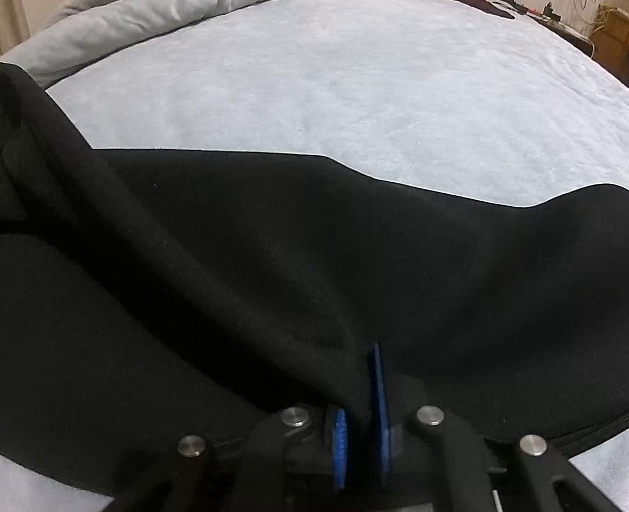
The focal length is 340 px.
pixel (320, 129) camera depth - 292 mm
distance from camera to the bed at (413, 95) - 341 mm
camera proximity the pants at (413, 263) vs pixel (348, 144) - the pants at (413, 263)
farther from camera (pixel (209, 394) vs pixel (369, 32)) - pixel (369, 32)
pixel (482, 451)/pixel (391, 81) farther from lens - pixel (391, 81)
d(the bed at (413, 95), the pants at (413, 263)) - 273 mm
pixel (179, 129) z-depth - 293 mm
